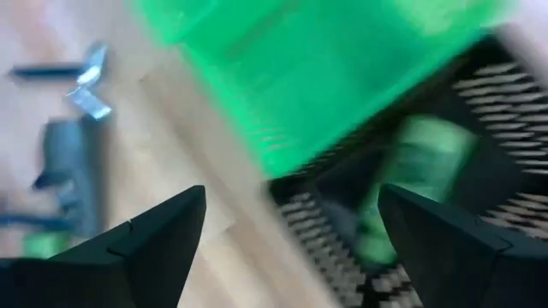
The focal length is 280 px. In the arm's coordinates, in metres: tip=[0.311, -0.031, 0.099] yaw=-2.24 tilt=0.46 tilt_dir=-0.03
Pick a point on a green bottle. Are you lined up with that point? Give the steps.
Green bottle: pixel (411, 180)
Spot straight below the gripper: (327, 179)
Error right in the picture ≈ 0.054 m
Error up in the picture ≈ 0.001 m
Picture right, in the arm's axes = (cos(yaw), sin(yaw)) = (cos(-2.24), sin(-2.24)) = (-0.620, -0.784)
Picture up, in the arm's axes = (-sin(yaw), cos(yaw)) = (0.784, -0.620)
Move = error right · picture right + error up · picture up = 0.054 · (-0.620, -0.784) + 0.001 · (0.784, -0.620) = (-0.033, -0.043) m
Target = tip + move = (0.311, -0.031) + (-0.033, -0.043) = (0.278, -0.074) m
Length of the move = √((-0.033)² + (-0.043)²) = 0.054 m
Lined up (within 0.02 m)? 0.054 ≥ 0.02, so no
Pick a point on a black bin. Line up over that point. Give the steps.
Black bin: pixel (480, 128)
Spot straight below the gripper: (327, 179)
Error right in the picture ≈ 0.102 m
Error up in the picture ≈ 0.035 m
Picture right, in the arm's axes = (cos(yaw), sin(yaw)) = (cos(-2.24), sin(-2.24)) = (-0.620, -0.784)
Picture up, in the arm's axes = (-sin(yaw), cos(yaw)) = (0.784, -0.620)
Move = error right · picture right + error up · picture up = 0.102 · (-0.620, -0.784) + 0.035 · (0.784, -0.620) = (-0.036, -0.102) m
Target = tip + move = (0.311, -0.031) + (-0.036, -0.102) = (0.275, -0.133) m
Length of the move = √((-0.036)² + (-0.102)²) = 0.108 m
Lined up already (within 0.02 m)? 0.108 ≥ 0.02, so no
